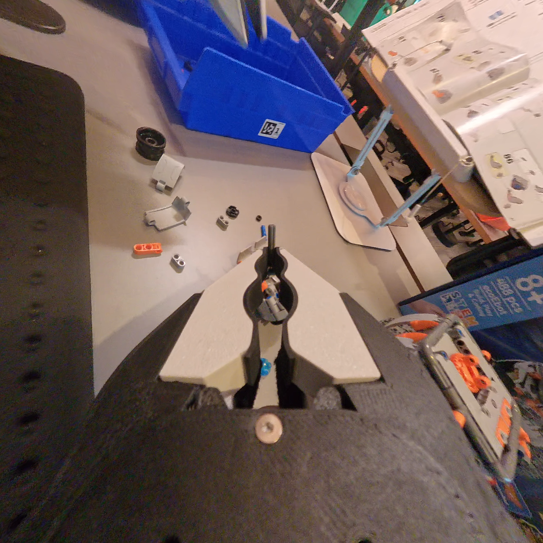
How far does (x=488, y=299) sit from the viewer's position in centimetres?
28.2

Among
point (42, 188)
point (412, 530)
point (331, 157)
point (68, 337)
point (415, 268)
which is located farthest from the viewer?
point (331, 157)

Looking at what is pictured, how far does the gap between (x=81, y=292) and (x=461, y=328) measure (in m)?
0.321

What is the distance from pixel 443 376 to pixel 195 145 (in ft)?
1.220

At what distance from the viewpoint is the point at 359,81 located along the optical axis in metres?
2.074

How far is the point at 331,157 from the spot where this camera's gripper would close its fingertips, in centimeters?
46.2

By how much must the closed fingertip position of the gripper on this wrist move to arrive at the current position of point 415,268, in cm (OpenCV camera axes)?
(30.0, 0.8, 32.2)

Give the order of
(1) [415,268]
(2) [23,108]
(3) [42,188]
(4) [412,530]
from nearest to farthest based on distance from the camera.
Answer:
(4) [412,530] < (3) [42,188] < (2) [23,108] < (1) [415,268]

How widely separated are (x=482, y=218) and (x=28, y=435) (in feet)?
6.092

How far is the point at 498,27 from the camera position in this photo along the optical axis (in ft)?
1.081

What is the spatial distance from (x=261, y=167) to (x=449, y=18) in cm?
36.5

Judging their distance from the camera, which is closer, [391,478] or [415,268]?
[391,478]

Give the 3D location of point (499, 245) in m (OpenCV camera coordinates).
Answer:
(1.140, -0.129, 1.137)

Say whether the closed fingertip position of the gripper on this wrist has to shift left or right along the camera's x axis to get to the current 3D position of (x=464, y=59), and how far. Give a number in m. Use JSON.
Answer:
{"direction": "right", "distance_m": 0.272}

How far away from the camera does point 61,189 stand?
18.6 centimetres

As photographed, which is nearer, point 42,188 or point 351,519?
point 351,519

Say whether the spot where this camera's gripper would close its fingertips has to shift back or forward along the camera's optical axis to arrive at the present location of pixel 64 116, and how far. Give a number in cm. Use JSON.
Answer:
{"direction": "forward", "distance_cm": 6.5}

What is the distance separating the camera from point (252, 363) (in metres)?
0.072

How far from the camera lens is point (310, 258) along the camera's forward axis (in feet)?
1.078

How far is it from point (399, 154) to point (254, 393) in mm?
2031

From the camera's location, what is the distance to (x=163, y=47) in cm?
29.2

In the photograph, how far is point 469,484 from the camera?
45mm

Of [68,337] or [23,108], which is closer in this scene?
[68,337]

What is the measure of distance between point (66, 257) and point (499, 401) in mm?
354

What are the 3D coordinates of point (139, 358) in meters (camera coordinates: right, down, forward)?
(-0.039, 0.026, 0.068)

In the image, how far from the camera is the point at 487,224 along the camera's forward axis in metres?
1.377

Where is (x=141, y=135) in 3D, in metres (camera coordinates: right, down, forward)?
(-0.147, -0.153, 0.257)
